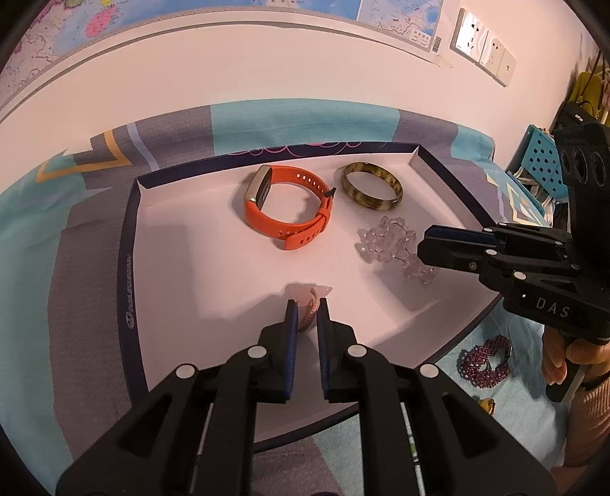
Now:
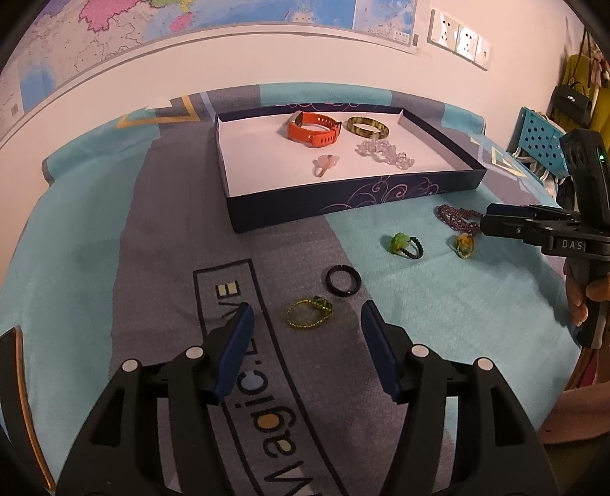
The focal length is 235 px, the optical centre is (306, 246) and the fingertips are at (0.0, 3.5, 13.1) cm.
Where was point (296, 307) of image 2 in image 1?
out of view
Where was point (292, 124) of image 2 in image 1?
[251, 205]
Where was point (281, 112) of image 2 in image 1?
[239, 164]
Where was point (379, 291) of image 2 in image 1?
out of view
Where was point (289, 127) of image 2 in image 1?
[247, 209]
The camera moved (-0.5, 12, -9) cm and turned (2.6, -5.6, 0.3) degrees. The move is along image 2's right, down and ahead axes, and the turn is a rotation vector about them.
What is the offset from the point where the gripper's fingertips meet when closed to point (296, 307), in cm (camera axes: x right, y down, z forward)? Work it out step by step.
Same point in image 1: out of view, so can't triangulate
Estimated depth ≈ 13.1 cm
Right of the camera = (x − centre x) × depth ÷ focal length = (296 − 306) × 13.1 ÷ 235 = -0.6 cm
Down from the camera = (y − centre y) × depth ÷ focal length = (307 − 246) × 13.1 ÷ 235 = 3.4 cm
From the fingertips = (right, down, depth) − fingertips = (-0.6, 3.4, 13.1) − (0.0, 3.5, 13.1) = (-0.6, -0.1, 0.0) cm
Between the fingers? yes
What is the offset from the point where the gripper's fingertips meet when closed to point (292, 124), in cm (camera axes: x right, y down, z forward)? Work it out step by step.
Same point in image 1: (251, 205)
Lens distortion: too large to triangulate
Estimated depth ≈ 24.1 cm
Right of the camera ≈ -1.6 cm
Down from the camera ≈ -13.8 cm
From the fingertips = (right, down, depth) − fingertips = (-1.6, -13.8, 24.1) − (0.0, 3.5, 13.1) = (-1.6, -17.3, 11.0) cm
Between the fingers? no
